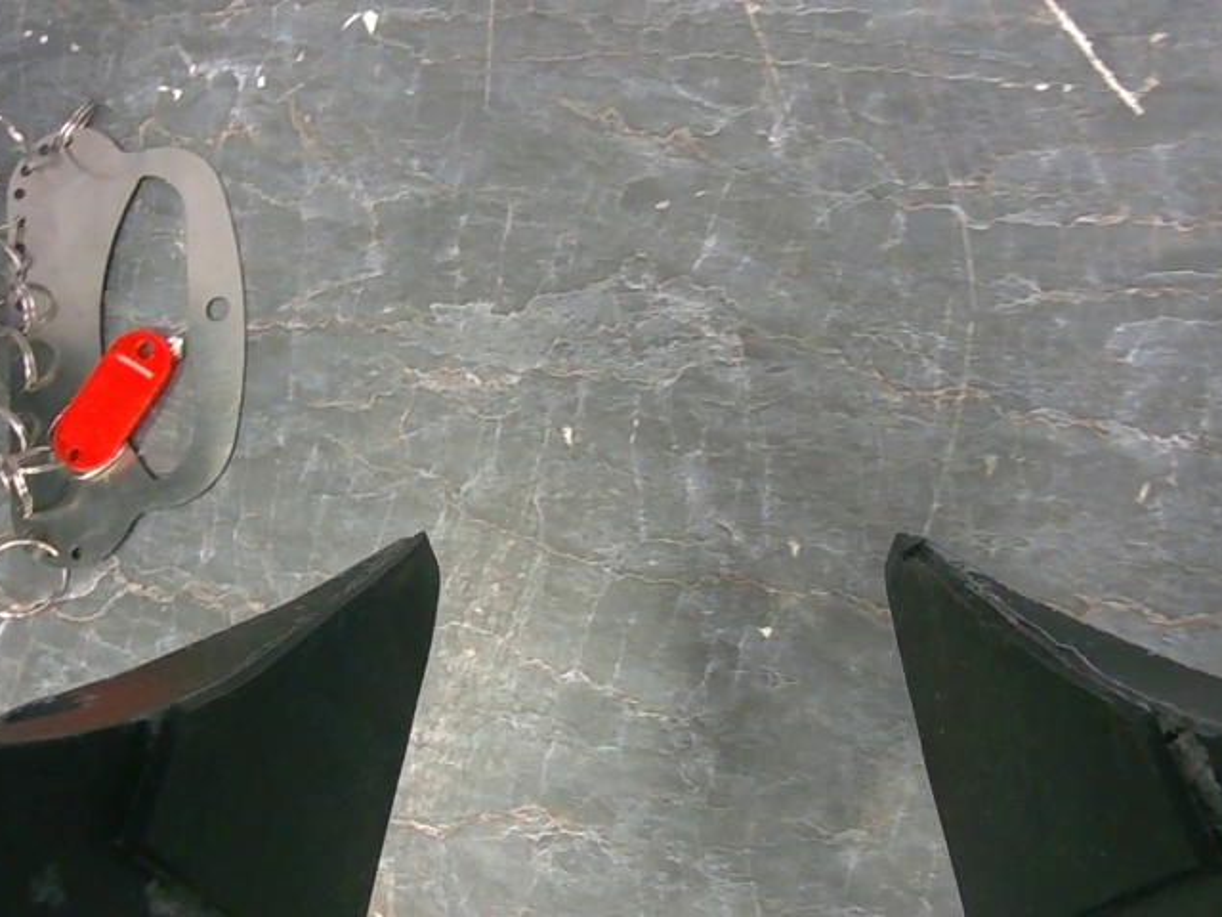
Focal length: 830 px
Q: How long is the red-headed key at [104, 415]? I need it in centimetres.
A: roughly 5.2 centimetres
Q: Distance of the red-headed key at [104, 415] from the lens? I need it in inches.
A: roughly 10.3 inches
